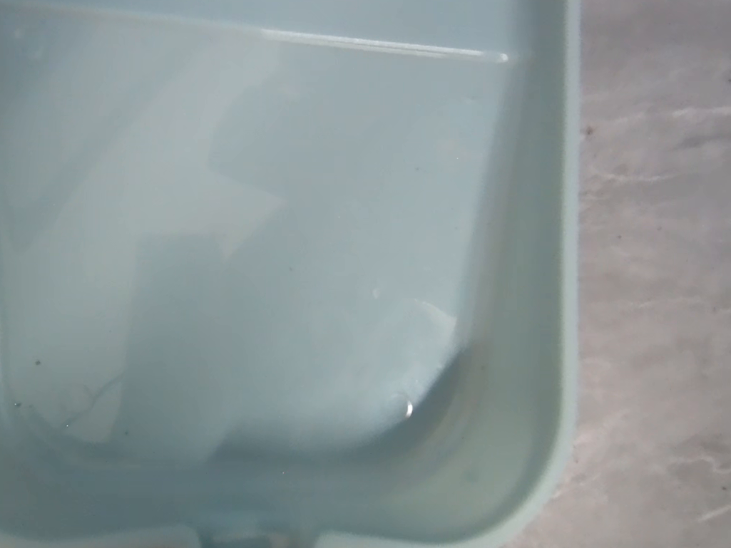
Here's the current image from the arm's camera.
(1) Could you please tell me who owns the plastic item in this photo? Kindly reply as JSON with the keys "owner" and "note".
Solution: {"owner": null, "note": "The photo can't show who owns it, so I can't tell."}
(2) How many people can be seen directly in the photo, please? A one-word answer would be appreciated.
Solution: Zero
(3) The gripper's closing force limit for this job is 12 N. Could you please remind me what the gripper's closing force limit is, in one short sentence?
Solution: The gripper's closing force limit is 12 N.
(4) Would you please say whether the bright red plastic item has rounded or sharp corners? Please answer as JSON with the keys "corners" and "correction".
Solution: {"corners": "rounded", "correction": "The plastic item is pale blue-green, not bright red."}
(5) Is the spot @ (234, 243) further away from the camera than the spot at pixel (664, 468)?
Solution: Nope
